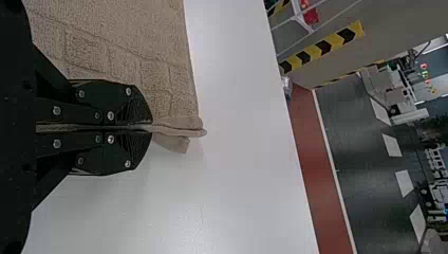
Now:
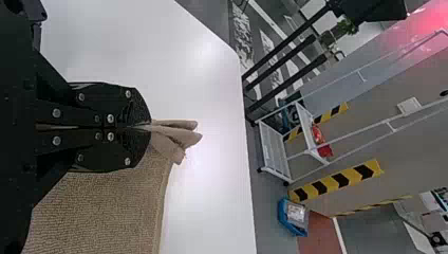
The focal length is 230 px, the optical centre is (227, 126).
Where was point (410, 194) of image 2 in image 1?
[384, 58]
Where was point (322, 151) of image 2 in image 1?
[308, 17]
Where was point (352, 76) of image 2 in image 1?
out of view
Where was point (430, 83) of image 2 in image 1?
out of view
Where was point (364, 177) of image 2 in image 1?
[345, 40]
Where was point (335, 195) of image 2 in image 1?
[317, 63]
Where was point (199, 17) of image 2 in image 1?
out of view
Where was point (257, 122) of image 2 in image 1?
out of view
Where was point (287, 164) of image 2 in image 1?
[273, 39]
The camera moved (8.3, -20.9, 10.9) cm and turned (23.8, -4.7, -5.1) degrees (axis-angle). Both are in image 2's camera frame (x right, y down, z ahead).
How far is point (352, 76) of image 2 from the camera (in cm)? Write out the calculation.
In image 1: out of view, so can't triangulate
Depth ≈ 219.4 cm
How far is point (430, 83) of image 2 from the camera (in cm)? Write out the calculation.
In image 1: out of view, so can't triangulate
Depth ≈ 166.2 cm
